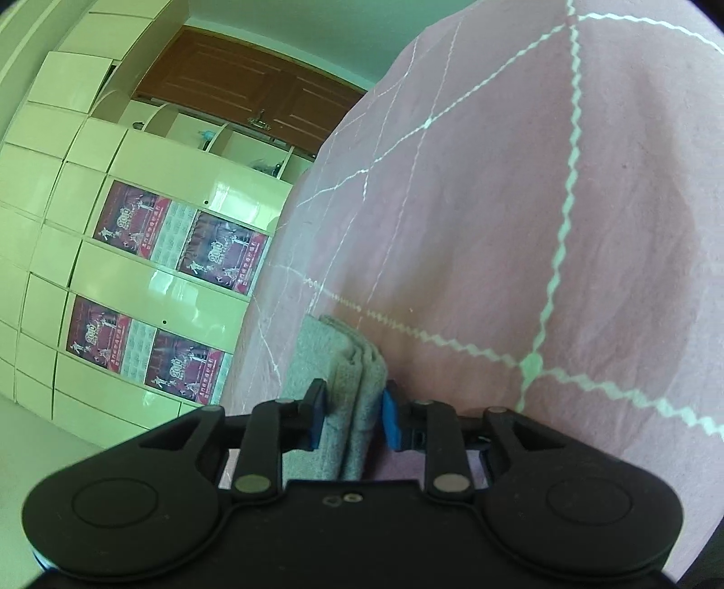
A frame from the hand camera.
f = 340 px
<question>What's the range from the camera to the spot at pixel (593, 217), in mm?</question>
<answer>Around 88 millimetres.</answer>
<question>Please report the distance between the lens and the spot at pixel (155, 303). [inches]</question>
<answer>About 68.0 inches from the camera.</answer>
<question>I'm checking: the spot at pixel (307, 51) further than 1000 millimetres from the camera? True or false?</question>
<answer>true</answer>
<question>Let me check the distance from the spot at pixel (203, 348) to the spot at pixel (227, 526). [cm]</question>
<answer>Estimated: 201.3 centimetres.</answer>
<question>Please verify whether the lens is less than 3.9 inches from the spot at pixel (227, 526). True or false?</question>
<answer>true</answer>
